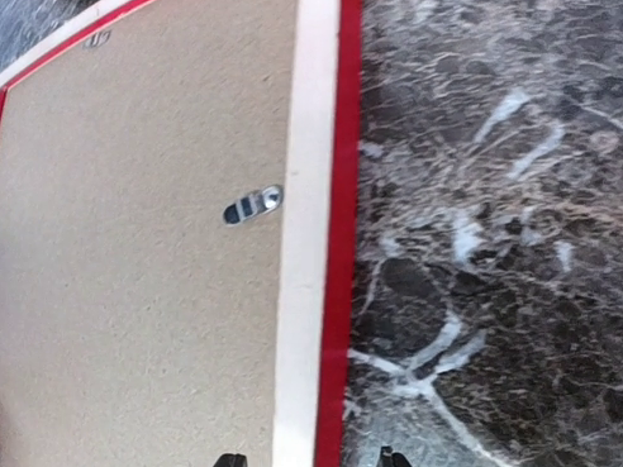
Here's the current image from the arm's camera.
From where the picture was taken, pixel x=275, y=223 is about 150 millimeters away.
Checking pixel x=260, y=451 against pixel x=4, y=275, the one with less depth is pixel x=260, y=451.
Taking depth into account, pixel x=4, y=275 and pixel x=275, y=223 are 241 millimeters apart.
Along the camera's viewing axis, pixel x=551, y=38 is 117 millimeters out.
The 3D distance between pixel x=262, y=347 and pixel x=260, y=451 comes to 39 millimeters.
Between pixel x=564, y=56 and pixel x=39, y=301, the nearer to the camera turns out to be pixel x=564, y=56.
Seen from the camera, pixel x=262, y=347 lies at a depth of 147 millimeters.
Pixel x=551, y=38 and pixel x=564, y=56 sit about 8 millimeters from each other.
